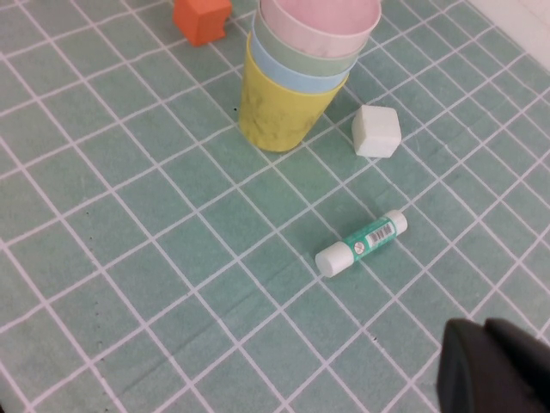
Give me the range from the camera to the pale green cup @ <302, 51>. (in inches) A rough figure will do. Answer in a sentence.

The pale green cup @ <302, 51> sits about 13 inches away.

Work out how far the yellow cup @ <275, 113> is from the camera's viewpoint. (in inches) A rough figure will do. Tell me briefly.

Somewhere near 15 inches.

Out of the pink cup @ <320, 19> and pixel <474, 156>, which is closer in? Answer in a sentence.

It looks like the pink cup @ <320, 19> is nearer.

